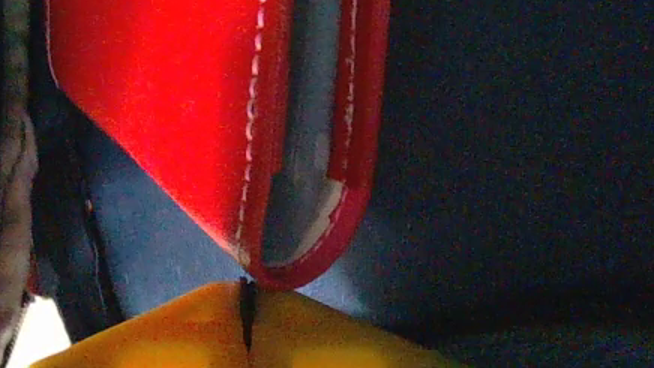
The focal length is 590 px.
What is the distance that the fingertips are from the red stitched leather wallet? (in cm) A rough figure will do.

3cm

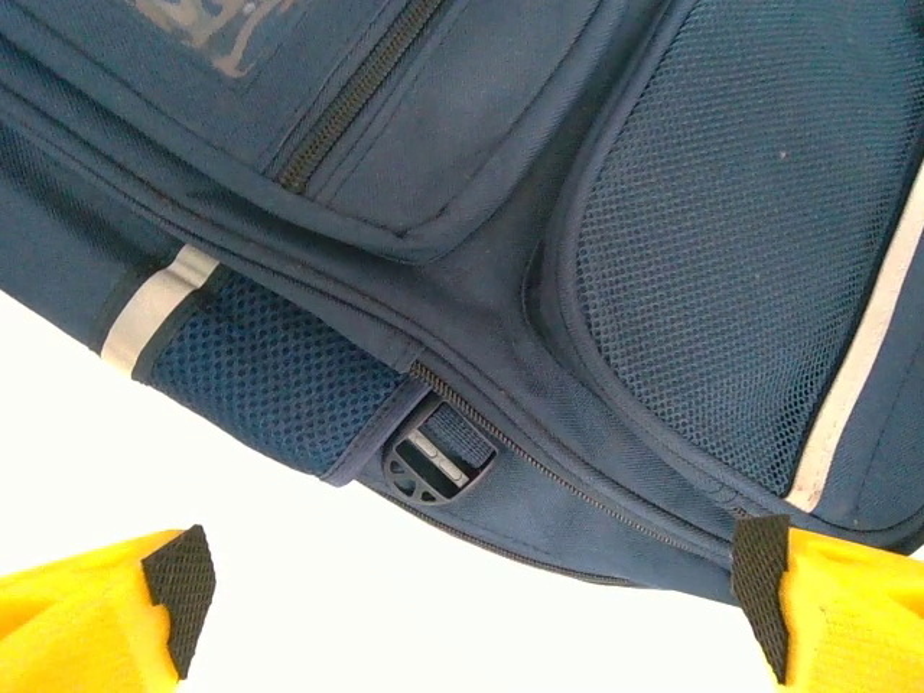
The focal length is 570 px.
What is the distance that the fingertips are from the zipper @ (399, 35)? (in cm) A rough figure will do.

10cm

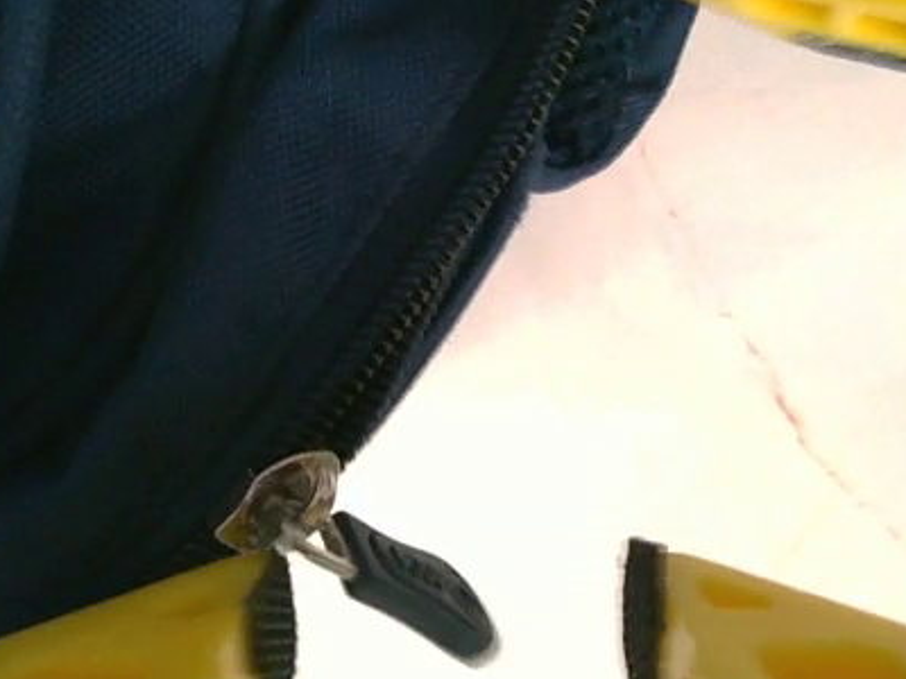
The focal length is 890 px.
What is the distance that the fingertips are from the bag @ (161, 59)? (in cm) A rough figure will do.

6cm

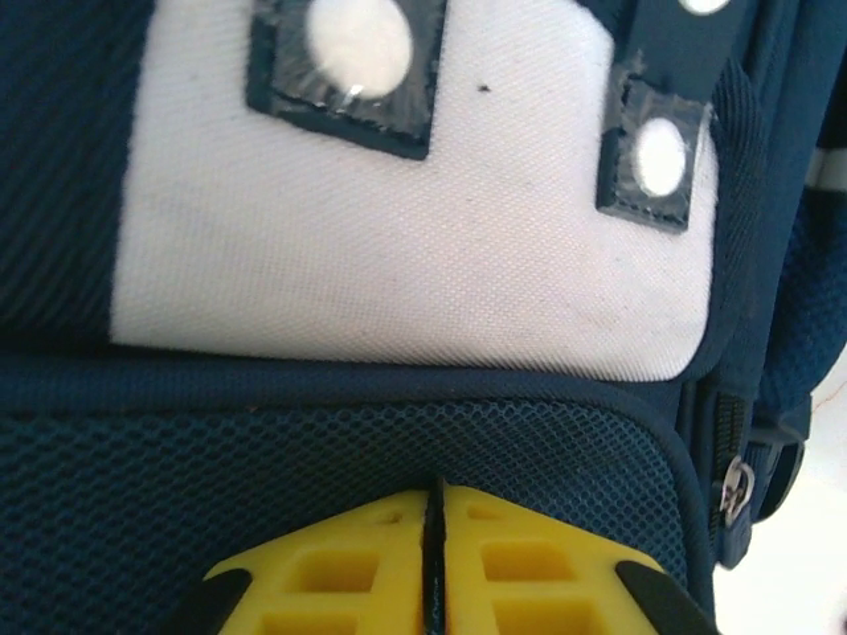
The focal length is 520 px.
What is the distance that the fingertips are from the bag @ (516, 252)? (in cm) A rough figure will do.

5cm

